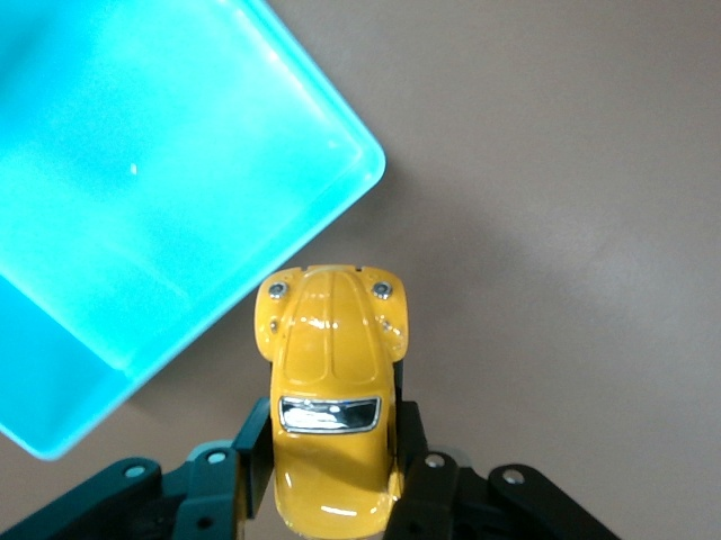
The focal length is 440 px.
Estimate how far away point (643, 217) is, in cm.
35.7
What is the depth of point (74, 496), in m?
0.100
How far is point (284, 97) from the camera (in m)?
0.325
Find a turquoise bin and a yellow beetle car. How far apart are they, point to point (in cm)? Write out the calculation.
Turquoise bin: at (178, 146), depth ≈ 33.6 cm
Yellow beetle car: at (331, 323), depth ≈ 13.5 cm
Offset in the image plane ≈ 17.6 cm
Depth offset = 33.6 - 13.5 = 20.1 cm
Distance = sqrt(offset in the image plane^2 + depth offset^2) = sqrt(17.6^2 + 20.1^2) = 26.7 cm
